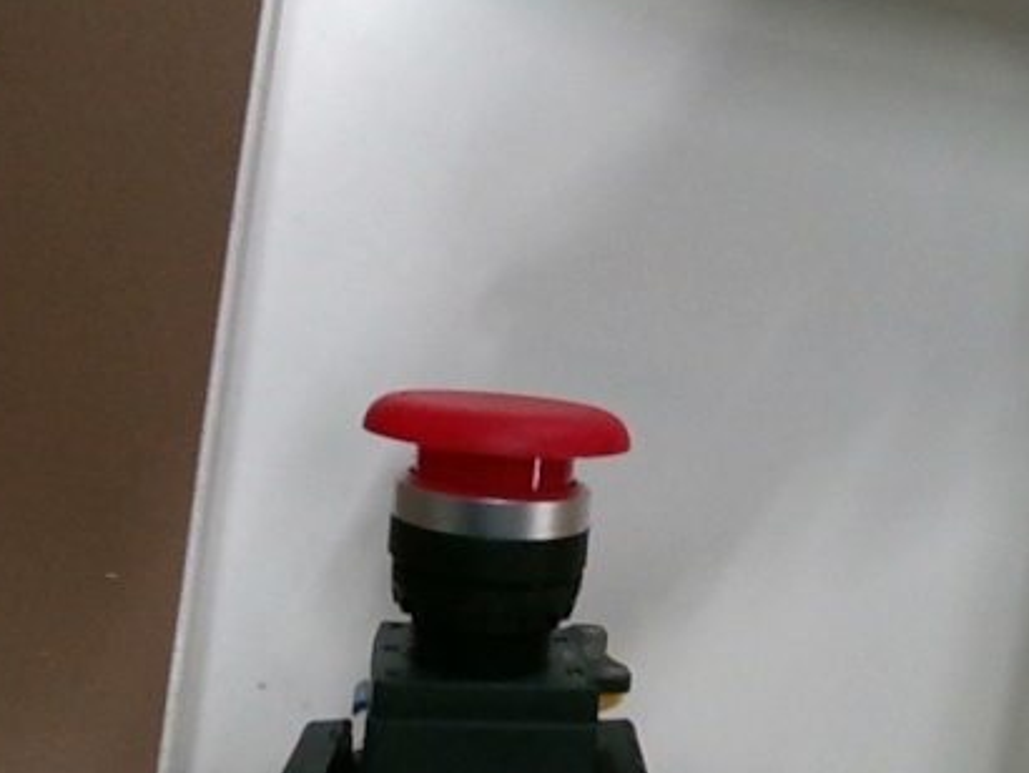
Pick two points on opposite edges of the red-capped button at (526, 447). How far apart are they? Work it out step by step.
True span ≈ 3.2 cm
Edges: (391, 437), (619, 454)
Apparent span = √((619 - 391)² + (454 - 437)²) = 229 px
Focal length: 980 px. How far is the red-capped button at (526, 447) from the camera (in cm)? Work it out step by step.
Depth = focal length × true span / apparent span = 980 × 3.2 / 229 = 13.7 cm
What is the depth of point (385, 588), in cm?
19.3
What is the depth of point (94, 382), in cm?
32.4
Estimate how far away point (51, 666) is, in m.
0.334
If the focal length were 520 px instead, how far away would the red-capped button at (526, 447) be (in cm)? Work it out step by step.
Depth = focal length × true span / apparent span = 520 × 3.2 / 229 = 7.3 cm
